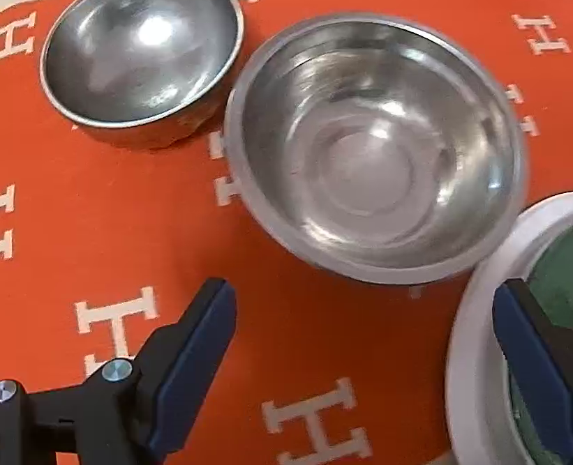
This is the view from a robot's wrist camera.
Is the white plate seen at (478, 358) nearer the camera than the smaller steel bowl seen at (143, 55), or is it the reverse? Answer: the white plate
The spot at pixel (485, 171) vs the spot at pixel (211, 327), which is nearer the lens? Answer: the spot at pixel (211, 327)
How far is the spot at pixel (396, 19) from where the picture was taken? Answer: 8.6 inches
